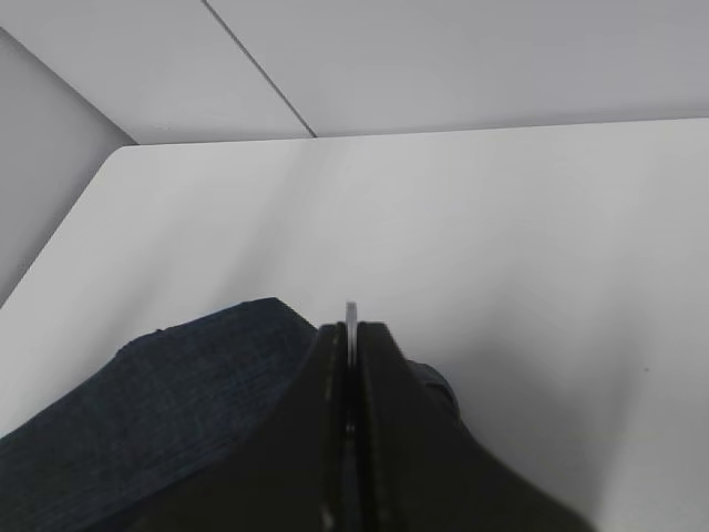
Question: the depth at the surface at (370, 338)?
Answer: 10.7cm.

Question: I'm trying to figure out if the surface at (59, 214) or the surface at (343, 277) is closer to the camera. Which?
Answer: The surface at (343, 277).

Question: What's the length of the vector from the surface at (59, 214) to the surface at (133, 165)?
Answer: 13.0cm.

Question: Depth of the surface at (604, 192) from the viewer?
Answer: 35.0cm.

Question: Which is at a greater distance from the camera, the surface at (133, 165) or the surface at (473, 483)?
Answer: The surface at (133, 165).

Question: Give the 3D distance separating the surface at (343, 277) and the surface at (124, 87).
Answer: 38.8cm.

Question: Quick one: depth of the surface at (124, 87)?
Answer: 63.2cm.

